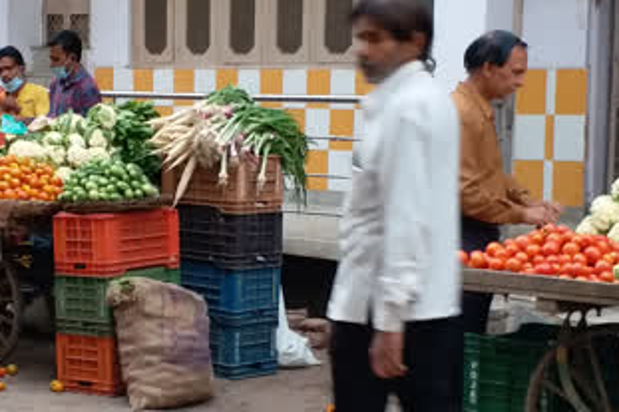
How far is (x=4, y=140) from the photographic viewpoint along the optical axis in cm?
850

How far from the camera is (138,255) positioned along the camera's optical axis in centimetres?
739

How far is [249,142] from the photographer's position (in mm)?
7654

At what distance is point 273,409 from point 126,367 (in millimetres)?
811

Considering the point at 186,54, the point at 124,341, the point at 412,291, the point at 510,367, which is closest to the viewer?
the point at 412,291

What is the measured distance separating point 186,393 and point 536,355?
2.18m

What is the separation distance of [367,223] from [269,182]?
3.54 metres

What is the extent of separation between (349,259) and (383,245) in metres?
0.20

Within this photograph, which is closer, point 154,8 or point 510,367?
point 510,367

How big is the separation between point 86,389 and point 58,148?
1.45 metres

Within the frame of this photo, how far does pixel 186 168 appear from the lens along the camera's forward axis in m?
7.57

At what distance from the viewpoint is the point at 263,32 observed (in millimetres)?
12344

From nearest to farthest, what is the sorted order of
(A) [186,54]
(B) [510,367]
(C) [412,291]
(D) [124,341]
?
1. (C) [412,291]
2. (B) [510,367]
3. (D) [124,341]
4. (A) [186,54]

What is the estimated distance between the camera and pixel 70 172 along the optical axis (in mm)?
7521

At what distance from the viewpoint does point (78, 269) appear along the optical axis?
7.31 metres

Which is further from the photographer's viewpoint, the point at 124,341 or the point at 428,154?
the point at 124,341

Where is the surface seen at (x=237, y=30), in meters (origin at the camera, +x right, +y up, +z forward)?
(-0.66, 1.61, 12.50)

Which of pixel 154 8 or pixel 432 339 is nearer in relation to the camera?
pixel 432 339

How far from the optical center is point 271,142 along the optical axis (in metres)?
7.75

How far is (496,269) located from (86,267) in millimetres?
2605

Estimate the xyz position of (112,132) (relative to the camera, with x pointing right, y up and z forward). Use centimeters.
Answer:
(-114, 43, 781)

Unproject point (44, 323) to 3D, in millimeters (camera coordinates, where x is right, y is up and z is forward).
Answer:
(-1859, -827, 9398)

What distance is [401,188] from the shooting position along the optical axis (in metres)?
4.08
